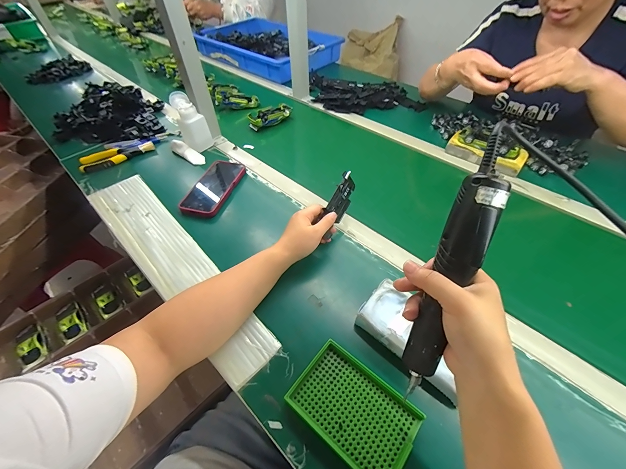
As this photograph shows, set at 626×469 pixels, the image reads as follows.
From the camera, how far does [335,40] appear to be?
1007 millimetres

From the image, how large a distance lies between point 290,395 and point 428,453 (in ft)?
0.540

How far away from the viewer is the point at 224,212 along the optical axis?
56.2 cm

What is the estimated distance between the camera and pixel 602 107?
0.524 meters

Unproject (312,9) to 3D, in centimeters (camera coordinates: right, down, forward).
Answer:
(-0.4, -133.5, 160.5)

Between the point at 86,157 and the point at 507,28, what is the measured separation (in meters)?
1.113

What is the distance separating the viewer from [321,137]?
33.43 inches

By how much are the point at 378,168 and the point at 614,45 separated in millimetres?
562

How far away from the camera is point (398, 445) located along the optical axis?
0.297m

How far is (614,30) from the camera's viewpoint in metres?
0.590

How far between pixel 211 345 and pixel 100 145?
65.8cm

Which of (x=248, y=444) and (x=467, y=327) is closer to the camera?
(x=467, y=327)

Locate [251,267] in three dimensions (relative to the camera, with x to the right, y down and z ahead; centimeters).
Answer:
(-9.1, 5.0, 40.2)

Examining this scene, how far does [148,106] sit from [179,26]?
36.2 cm

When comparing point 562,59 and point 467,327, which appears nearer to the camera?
point 467,327

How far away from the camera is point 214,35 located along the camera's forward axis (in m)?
1.115

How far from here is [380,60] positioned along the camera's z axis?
4.805 feet

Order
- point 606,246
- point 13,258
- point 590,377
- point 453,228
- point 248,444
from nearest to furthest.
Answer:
point 453,228 → point 590,377 → point 248,444 → point 606,246 → point 13,258

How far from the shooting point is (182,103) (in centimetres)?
63.3

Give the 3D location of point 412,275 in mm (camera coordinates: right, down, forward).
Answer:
(94, 38, 255)

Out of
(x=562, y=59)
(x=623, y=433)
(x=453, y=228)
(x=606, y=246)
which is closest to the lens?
(x=453, y=228)

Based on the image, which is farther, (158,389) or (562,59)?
(562,59)

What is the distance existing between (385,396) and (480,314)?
0.591 ft
